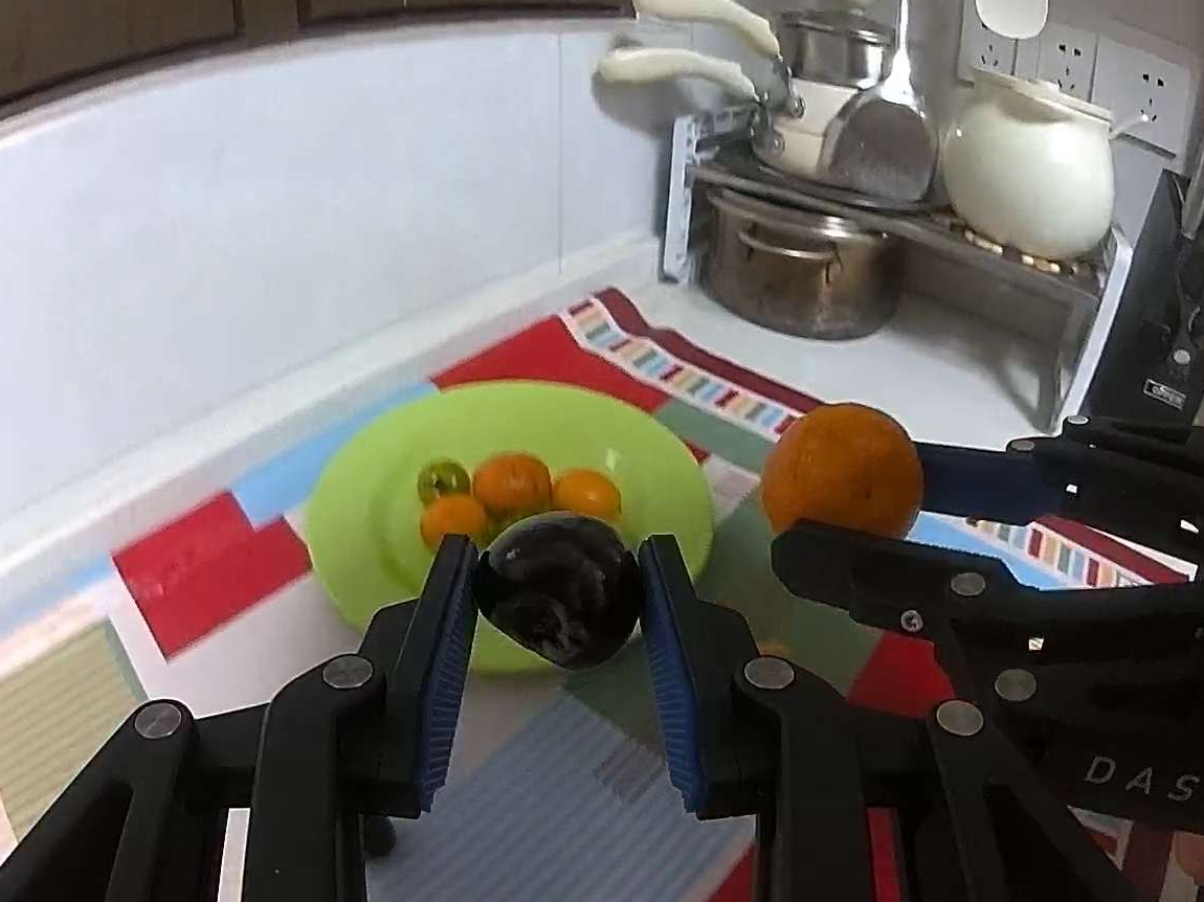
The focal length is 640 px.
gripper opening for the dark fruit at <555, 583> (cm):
2.9
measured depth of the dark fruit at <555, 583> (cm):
10.5
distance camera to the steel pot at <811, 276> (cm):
49.6
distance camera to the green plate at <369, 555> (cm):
31.6
